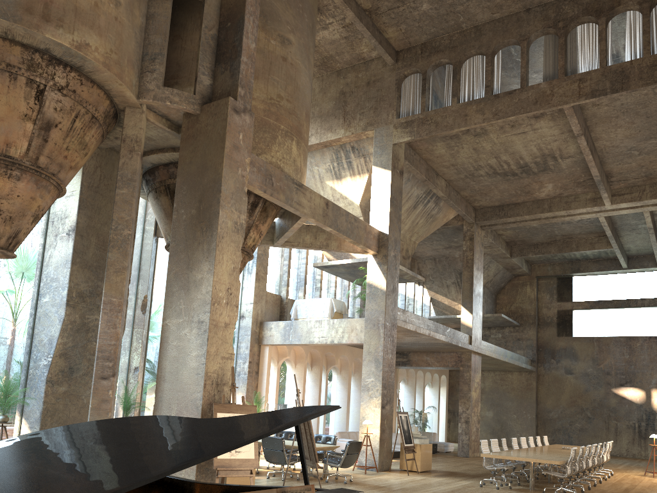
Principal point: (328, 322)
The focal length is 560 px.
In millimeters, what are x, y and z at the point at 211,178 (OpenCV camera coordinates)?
(-1894, -2328, 9121)

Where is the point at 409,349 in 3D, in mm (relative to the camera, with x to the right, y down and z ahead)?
(3084, 1016, 21427)

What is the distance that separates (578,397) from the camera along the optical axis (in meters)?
27.4

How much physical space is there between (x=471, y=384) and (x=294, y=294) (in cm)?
3764

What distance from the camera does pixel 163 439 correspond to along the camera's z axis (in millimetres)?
2029

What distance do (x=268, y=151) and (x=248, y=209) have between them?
1.30m

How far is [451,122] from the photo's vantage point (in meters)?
14.6

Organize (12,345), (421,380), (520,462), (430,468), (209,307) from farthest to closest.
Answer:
(12,345), (421,380), (430,468), (520,462), (209,307)

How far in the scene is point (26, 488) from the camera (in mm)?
1616

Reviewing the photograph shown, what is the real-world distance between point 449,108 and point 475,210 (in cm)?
751

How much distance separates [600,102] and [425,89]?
439 centimetres

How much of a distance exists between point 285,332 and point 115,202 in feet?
27.7

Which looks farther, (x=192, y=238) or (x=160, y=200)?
(x=160, y=200)

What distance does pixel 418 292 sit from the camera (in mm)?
28015

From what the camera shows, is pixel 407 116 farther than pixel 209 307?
Yes

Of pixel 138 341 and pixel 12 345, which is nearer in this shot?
pixel 138 341

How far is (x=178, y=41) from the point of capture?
11.5 meters

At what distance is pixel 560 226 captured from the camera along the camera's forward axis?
23.1 metres

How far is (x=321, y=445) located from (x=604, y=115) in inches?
433

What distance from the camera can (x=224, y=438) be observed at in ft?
6.39

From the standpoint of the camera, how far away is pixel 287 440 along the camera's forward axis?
14069mm

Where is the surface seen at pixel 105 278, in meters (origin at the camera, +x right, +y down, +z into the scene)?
(-3.56, -0.70, 9.01)

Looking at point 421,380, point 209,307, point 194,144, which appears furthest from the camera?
point 421,380
